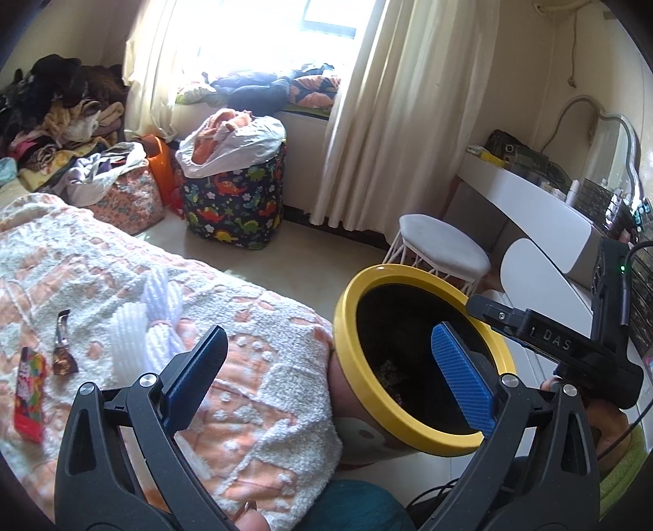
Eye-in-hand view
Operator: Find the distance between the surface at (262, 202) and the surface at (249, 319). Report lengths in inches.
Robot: 35.5
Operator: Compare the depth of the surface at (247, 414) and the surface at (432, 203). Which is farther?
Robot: surface at (432, 203)
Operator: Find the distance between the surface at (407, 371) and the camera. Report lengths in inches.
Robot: 16.7
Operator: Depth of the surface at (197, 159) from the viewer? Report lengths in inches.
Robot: 35.0
